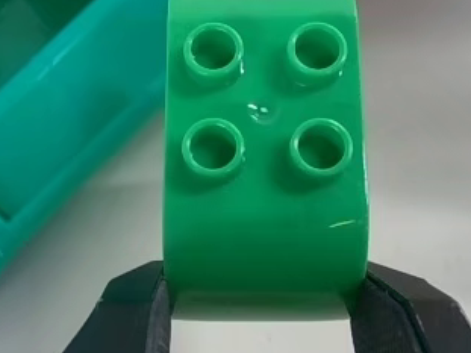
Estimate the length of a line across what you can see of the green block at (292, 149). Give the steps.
Real size ≈ 2.9 cm
Edge pixels: (165, 149), (365, 149)
Apparent size = 365 - 165 = 200 px
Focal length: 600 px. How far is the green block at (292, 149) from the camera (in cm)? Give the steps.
Distance from the camera = focal length * real size / apparent size = 600 * 2.9 / 200 = 8.7 cm
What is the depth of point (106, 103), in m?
0.143
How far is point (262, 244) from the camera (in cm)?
8.7
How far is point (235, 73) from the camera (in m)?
0.089
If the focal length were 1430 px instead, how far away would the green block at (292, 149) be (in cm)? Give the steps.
Distance from the camera = focal length * real size / apparent size = 1430 * 2.9 / 200 = 20.7 cm
